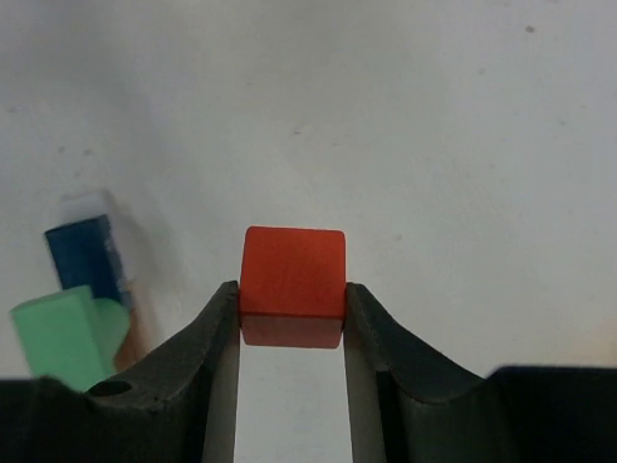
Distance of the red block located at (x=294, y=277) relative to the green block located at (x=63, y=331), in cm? Approximately 12 cm
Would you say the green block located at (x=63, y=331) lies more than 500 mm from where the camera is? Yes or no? No
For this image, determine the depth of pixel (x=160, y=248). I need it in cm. Approximately 32 cm
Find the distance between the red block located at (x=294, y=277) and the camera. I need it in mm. Approximately 139 mm
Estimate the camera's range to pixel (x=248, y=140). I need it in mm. Approximately 318 mm
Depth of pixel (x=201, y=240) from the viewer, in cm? Approximately 32 cm
